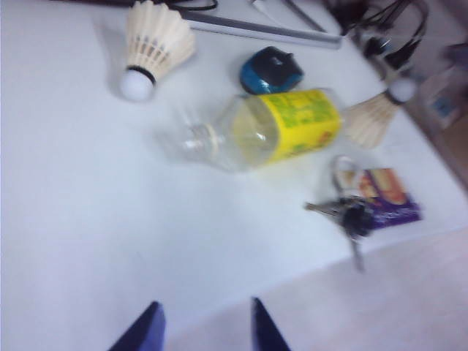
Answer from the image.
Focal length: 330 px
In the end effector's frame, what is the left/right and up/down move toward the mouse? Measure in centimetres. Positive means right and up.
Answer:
+4.1, +0.5
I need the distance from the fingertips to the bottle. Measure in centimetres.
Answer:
19.5
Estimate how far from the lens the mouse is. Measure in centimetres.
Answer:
35.6
